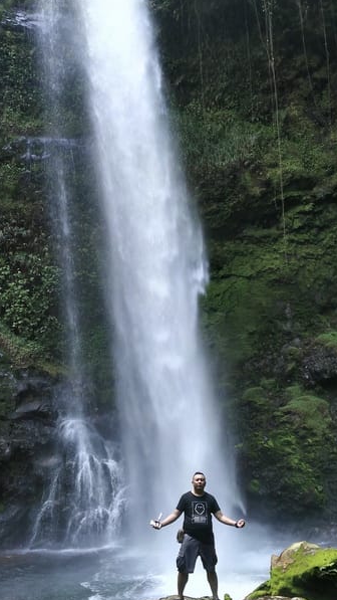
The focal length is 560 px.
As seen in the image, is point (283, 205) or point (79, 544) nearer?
point (79, 544)

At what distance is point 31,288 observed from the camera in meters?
15.9

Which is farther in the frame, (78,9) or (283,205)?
(78,9)

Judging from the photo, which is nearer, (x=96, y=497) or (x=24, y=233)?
(x=96, y=497)

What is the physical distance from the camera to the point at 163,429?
13659 millimetres

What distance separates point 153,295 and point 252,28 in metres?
8.98

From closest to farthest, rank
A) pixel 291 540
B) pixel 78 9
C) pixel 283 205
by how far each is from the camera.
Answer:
pixel 291 540 → pixel 283 205 → pixel 78 9

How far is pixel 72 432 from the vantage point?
1344 cm

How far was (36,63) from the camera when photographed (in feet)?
62.3

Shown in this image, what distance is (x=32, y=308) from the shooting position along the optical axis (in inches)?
614

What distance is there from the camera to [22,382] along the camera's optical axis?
44.8 ft

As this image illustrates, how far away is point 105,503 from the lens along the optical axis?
12447mm

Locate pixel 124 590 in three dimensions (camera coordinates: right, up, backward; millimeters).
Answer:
(-707, -4694, -8850)

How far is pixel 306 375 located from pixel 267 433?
1777 millimetres

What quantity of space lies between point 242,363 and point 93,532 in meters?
5.39

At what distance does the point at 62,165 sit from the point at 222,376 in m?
8.25

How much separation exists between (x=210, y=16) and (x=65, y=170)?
658cm

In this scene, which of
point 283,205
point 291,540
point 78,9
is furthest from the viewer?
point 78,9

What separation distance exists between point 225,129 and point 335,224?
4821 mm

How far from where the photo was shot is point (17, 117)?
60.1ft

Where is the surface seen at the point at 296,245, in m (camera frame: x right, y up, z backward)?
(3.55, 1.50, -15.39)

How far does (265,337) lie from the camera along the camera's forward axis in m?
14.5

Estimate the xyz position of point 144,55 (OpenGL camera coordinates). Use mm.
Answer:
(-742, 7699, -17856)
